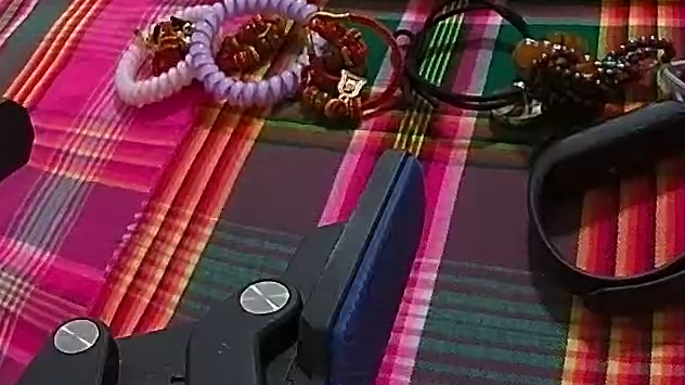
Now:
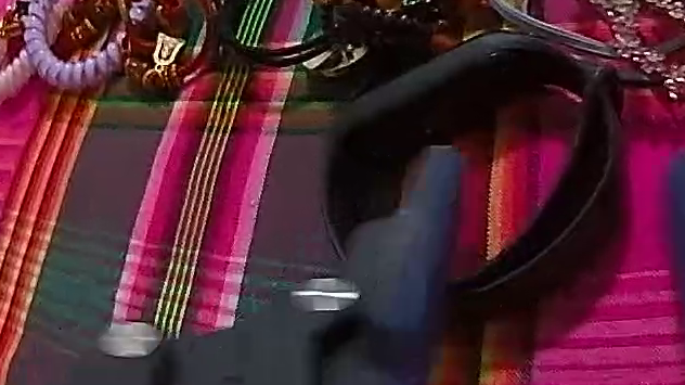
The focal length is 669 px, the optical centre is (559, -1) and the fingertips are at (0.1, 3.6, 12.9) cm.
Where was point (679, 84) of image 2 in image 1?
out of view
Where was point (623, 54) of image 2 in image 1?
out of view
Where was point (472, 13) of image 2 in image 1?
[631, 89]
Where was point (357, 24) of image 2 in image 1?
[550, 84]
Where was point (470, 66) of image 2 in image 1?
[652, 125]
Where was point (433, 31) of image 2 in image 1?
[607, 98]
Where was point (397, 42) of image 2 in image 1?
[581, 102]
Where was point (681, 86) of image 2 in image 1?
out of view
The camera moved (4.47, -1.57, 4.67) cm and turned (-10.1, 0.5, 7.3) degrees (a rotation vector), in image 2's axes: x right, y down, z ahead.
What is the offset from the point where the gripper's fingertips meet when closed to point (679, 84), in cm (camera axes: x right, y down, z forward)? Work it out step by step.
In image 1: out of view, so can't triangulate
Depth by eye ≈ 13.7 cm
Right of the camera = (x − centre x) × depth / focal length = (679 − 559) × 13.7 / 669 = 2.5 cm
Down from the camera = (y − centre y) × depth / focal length = (84 − (-1)) × 13.7 / 669 = 1.7 cm
From the fingertips = (right, down, depth) − fingertips = (2.5, 1.7, 13.7) − (0.1, 3.6, 12.9) = (2.4, -1.9, 0.8) cm
Would closing now pinch that exact spot? maybe
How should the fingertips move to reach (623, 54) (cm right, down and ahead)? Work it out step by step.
In image 1: out of view, so can't triangulate
Depth by eye ≈ 13.6 cm
Right of the camera = (x − centre x) × depth / focal length = (623 − 559) × 13.6 / 669 = 1.3 cm
Down from the camera = (y − centre y) × depth / focal length = (54 − (-1)) × 13.6 / 669 = 1.1 cm
From the fingertips = (right, down, depth) − fingertips = (1.3, 1.1, 13.6) − (0.1, 3.6, 12.9) = (1.2, -2.5, 0.7) cm
Would closing now pinch that exact spot? no
